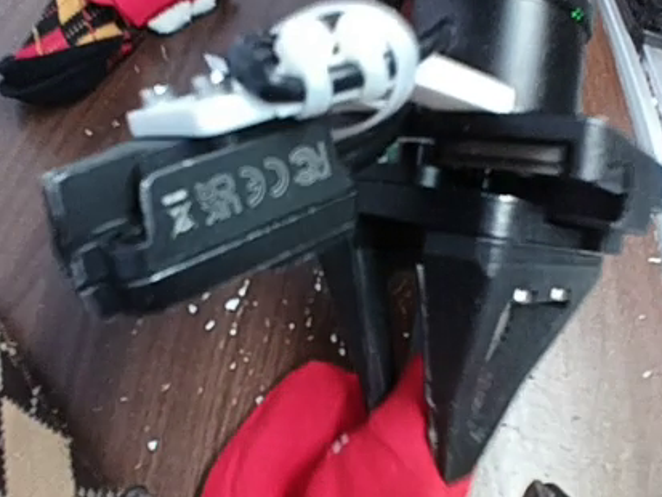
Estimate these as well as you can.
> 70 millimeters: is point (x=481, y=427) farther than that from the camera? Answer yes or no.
yes
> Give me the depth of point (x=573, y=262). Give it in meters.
Around 0.130 meters.
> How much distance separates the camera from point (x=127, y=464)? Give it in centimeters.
The camera is 17.0 centimeters from point (x=127, y=464).
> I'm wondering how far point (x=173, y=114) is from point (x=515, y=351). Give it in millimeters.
Looks like 115 millimeters.
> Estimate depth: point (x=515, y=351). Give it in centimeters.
It's about 14.8 centimeters away.
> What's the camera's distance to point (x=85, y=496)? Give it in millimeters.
152 millimeters.
